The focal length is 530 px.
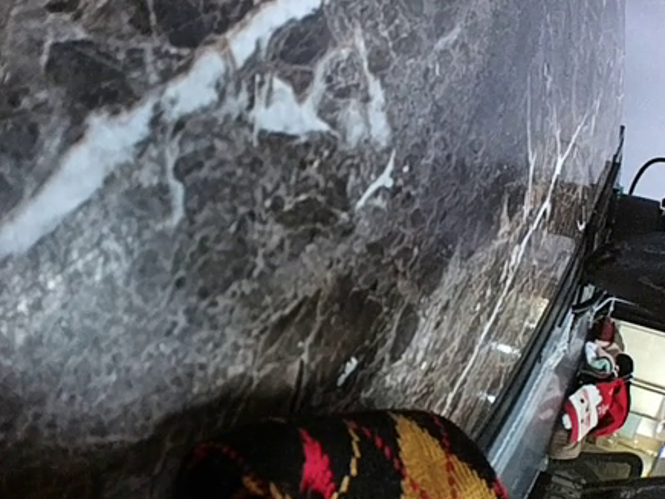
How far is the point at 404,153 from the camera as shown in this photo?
4.87 inches

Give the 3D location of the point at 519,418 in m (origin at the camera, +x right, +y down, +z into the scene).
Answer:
(0.137, 0.121, 0.352)

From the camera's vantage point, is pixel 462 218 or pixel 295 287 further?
pixel 462 218

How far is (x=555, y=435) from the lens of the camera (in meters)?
0.722

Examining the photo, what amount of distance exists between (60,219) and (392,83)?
0.079 meters

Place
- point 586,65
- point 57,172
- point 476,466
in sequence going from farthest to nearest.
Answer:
point 586,65 → point 476,466 → point 57,172

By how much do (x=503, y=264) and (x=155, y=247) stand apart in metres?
0.183

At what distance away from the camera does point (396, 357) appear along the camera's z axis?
149 millimetres

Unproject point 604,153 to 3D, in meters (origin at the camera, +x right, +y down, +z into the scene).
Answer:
(0.283, -0.095, 0.489)

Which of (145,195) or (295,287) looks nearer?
(145,195)

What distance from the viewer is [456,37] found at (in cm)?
13.5

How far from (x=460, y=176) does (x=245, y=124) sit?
9.4 cm

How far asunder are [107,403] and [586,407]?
0.786 m

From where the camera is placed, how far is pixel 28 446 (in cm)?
5.9

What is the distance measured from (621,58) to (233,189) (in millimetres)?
611

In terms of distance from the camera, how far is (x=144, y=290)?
0.230 ft

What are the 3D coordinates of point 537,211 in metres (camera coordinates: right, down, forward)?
(0.107, -0.019, 0.260)

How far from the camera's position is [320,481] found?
0.091 m

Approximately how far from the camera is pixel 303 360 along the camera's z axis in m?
0.108

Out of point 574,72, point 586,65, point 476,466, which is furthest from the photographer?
point 586,65

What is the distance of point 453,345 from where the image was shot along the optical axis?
191 mm

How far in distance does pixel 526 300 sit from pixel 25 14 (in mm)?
285
